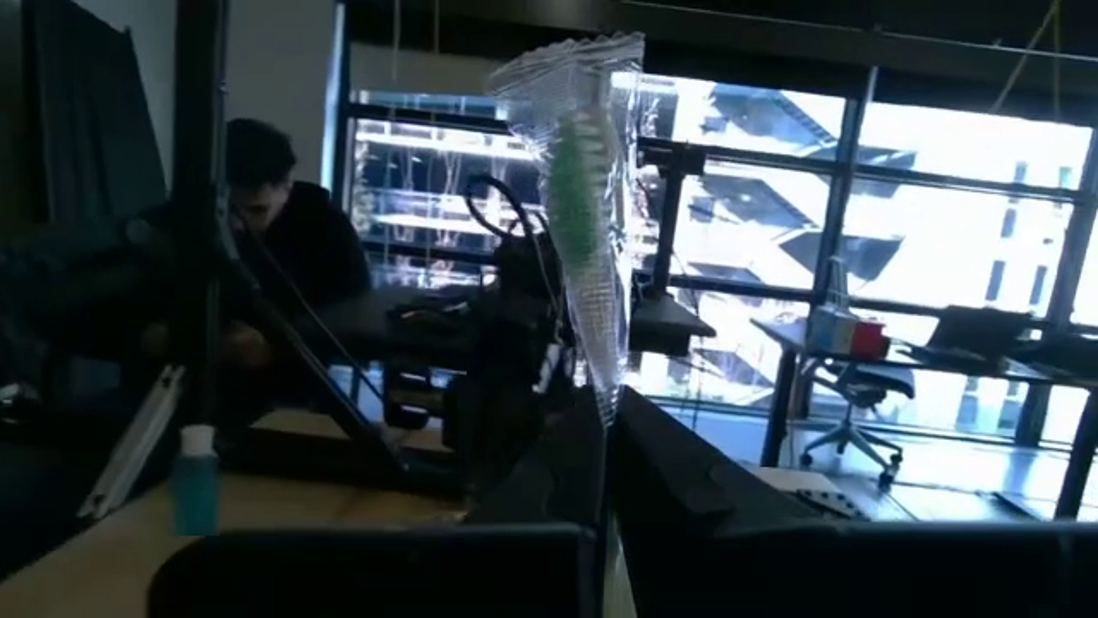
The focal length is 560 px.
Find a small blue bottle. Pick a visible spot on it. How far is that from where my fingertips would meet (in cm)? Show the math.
Where the fingertips would meet: at (614, 402), depth ≈ 10.9 cm
Small blue bottle: at (196, 464), depth ≈ 45.8 cm
Forward = object depth - fingertip depth = 45.8 - 10.9 = 34.9 cm
Right of the fingertips ≈ -31.4 cm
Down from the fingertips ≈ 11.2 cm
Distance = sqrt(forward^2 + right^2 + down^2) = sqrt(34.9^2 + (-31.4)^2 + 11.2^2) = 48.3 cm
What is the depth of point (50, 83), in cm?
138.0
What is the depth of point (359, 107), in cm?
326.0
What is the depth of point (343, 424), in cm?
57.2
